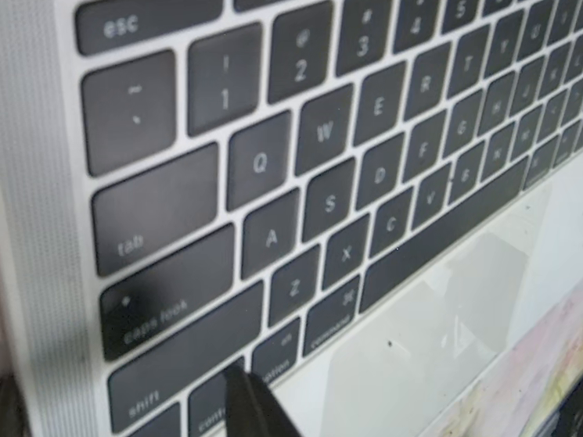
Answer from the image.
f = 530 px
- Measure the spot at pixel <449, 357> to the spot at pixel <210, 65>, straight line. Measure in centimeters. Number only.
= 18.9
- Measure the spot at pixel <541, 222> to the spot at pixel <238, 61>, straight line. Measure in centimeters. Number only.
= 20.2
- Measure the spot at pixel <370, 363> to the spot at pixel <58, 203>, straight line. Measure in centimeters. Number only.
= 13.2
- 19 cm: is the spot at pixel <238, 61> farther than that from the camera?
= No.
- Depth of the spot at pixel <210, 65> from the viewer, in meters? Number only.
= 0.079
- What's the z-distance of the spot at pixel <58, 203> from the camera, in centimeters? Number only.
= 6.7
